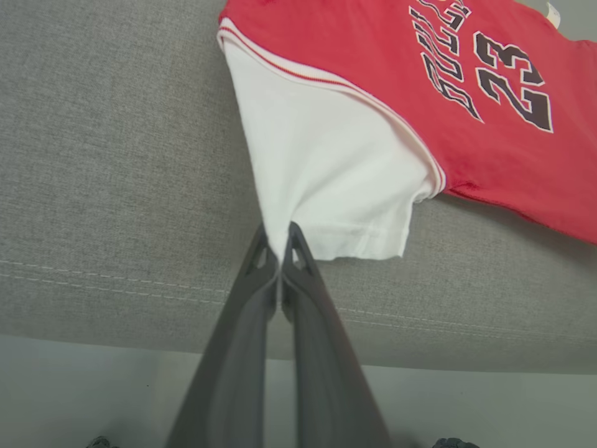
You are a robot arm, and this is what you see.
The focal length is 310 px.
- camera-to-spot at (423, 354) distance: 231 millimeters.
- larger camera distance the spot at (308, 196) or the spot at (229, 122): The spot at (229, 122).
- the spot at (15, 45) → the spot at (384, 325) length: 265 millimeters.
